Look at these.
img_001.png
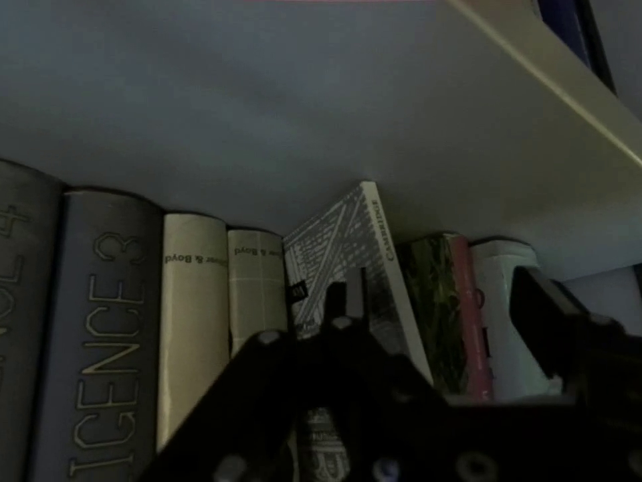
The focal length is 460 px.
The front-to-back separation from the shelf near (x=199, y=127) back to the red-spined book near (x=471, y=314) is 6.1 cm.
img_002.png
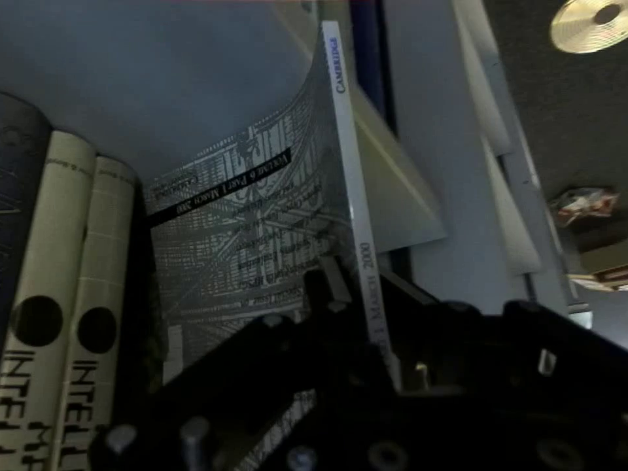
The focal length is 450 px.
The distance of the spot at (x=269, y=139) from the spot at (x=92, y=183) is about 10.3 cm.
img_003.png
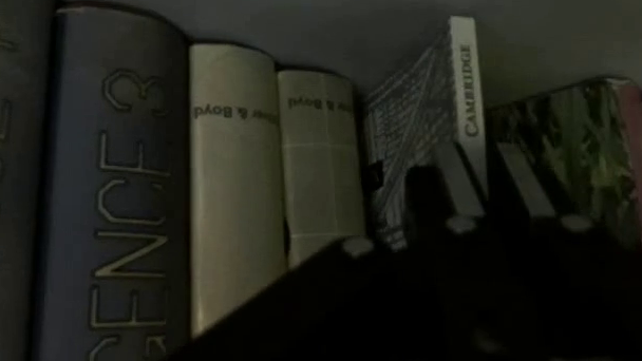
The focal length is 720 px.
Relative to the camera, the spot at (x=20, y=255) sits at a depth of 15.4 cm.
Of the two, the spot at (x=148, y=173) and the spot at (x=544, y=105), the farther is the spot at (x=544, y=105).
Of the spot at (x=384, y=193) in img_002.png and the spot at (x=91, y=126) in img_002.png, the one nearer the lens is the spot at (x=91, y=126) in img_002.png.
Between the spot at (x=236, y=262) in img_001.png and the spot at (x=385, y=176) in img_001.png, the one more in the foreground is the spot at (x=385, y=176) in img_001.png.
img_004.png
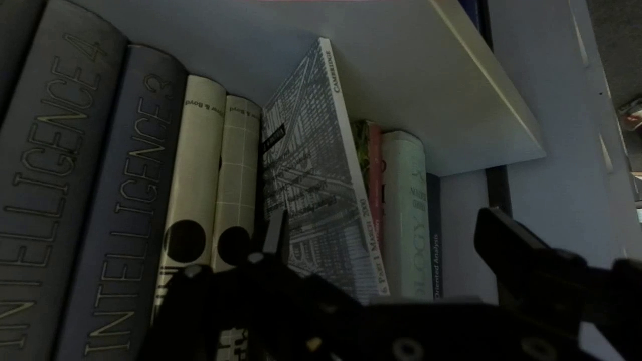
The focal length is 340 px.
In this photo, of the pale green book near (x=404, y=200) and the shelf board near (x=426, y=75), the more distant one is the pale green book.
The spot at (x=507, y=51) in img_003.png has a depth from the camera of 19.5 cm.
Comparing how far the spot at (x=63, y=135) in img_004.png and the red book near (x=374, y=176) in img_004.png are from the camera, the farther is the red book near (x=374, y=176) in img_004.png.
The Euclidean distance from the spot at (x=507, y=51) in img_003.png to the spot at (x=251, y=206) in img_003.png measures 8.1 cm.
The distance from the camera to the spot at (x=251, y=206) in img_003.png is 18.9 cm.
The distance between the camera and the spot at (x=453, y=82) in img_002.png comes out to 40.9 cm.
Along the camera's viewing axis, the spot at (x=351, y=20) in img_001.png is 9.9 cm out.
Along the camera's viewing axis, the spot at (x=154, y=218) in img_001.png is 18.3 cm out.
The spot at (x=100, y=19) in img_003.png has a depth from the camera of 17.1 cm.
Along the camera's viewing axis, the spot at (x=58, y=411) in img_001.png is 14.7 cm out.
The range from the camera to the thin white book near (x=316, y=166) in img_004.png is 18.2 cm.
